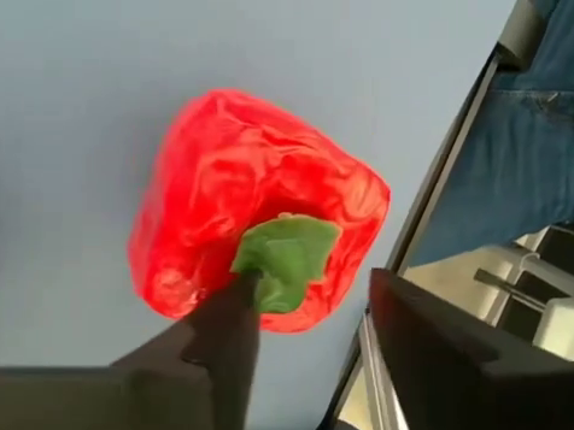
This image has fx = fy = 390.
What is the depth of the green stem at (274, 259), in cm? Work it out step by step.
Physical size ≈ 2.5 cm
Opposite edges: (238, 244), (321, 278)
Size in pixels = √((321 - 238)² + (278 - 244)²) = 90 px
Depth = focal length · physical size / size in pixels = 390 · 2.5 / 90 = 10.8 cm
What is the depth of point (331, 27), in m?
0.161
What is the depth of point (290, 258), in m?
0.100
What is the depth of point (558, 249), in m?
0.984
